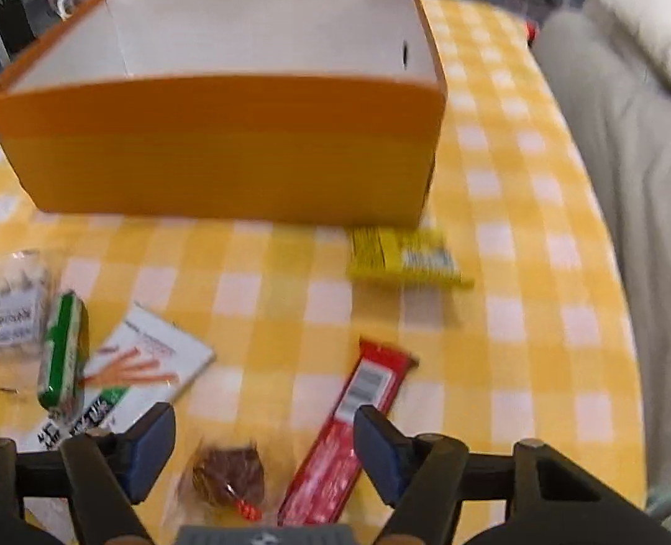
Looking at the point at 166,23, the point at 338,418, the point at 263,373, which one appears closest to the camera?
the point at 338,418

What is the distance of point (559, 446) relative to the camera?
22.9 cm

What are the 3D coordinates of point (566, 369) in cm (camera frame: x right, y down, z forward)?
(14.5, 5.6, 25.8)

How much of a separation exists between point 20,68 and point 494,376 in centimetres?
38.5

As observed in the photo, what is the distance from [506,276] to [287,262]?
14.4cm

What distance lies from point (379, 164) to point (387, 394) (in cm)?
13.0

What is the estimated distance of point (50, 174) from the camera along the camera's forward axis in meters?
0.281

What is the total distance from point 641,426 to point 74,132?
0.402 metres

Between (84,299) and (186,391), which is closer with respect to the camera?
(186,391)

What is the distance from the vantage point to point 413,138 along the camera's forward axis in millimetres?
251

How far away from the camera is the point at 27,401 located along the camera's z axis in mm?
223

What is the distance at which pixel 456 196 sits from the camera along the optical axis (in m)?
0.340

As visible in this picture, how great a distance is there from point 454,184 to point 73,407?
0.303m

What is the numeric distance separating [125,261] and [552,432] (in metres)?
0.287

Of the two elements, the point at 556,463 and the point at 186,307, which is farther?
the point at 186,307

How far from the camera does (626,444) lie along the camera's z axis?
0.229 m

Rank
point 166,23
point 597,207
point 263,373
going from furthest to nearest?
point 166,23 > point 597,207 > point 263,373

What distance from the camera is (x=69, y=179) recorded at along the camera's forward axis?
286 mm

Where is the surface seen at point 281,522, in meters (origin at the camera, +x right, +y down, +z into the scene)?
(-0.022, 0.114, 0.190)

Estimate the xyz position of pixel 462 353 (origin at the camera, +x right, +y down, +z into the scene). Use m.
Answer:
(0.075, 0.046, 0.262)

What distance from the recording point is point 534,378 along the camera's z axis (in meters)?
0.254

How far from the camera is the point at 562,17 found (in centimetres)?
74.7

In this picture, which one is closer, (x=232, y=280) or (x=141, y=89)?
(x=141, y=89)
